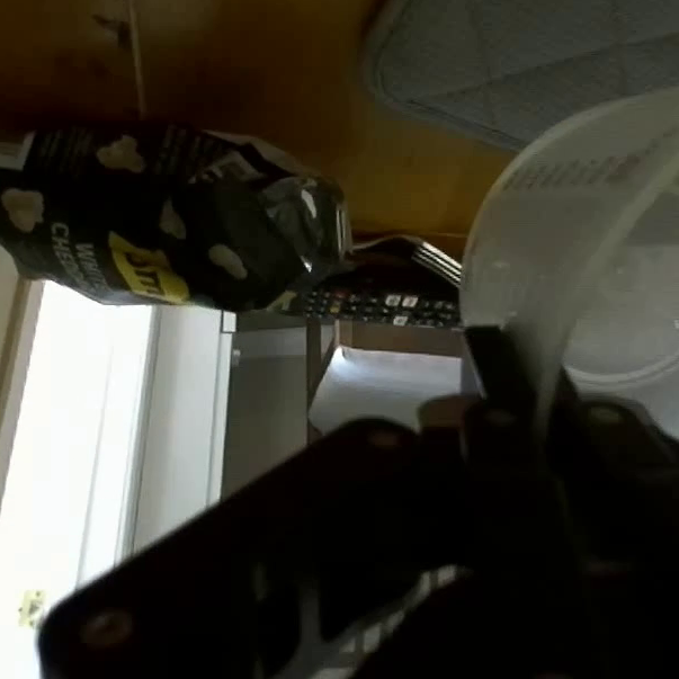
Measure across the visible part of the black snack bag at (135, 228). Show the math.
Physical size ≈ 7.8 cm
Edges: (132, 303), (141, 123)
Size in the image = √((141 − 132)² + (303 − 123)²) = 180 px
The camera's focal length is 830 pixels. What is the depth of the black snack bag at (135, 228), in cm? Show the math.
Depth = focal length × physical size ÷ size in the image = 830 × 7.8 ÷ 180 = 36.0 cm
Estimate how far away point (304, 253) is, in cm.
34.4
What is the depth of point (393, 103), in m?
0.35
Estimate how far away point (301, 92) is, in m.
0.35
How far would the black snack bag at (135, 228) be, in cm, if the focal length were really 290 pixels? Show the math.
Depth = focal length × physical size ÷ size in the image = 290 × 7.8 ÷ 180 = 12.6 cm
